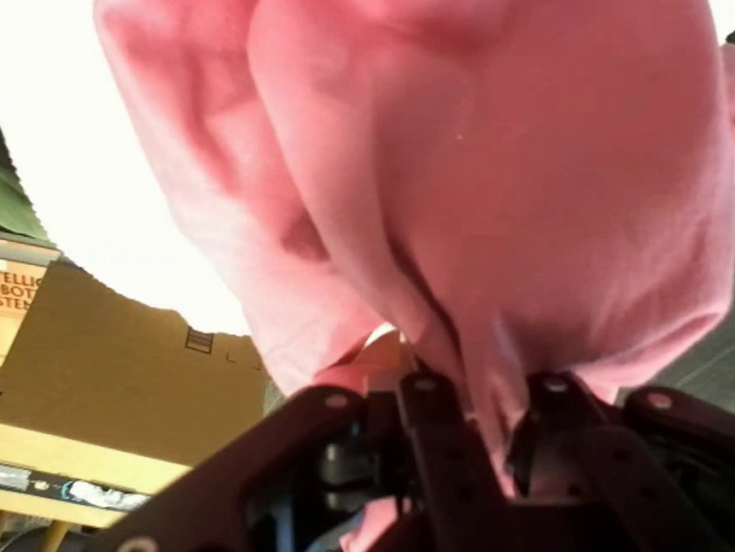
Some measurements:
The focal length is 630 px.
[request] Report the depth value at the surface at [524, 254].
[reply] 13.8 centimeters
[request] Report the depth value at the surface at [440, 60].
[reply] 14.6 centimeters
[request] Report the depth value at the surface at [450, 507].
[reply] 8.5 centimeters
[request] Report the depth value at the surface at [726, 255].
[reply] 14.9 centimeters
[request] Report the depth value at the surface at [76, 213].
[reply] 29.4 centimeters
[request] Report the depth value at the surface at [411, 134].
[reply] 14.4 centimeters
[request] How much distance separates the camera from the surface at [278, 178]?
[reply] 15.2 centimeters
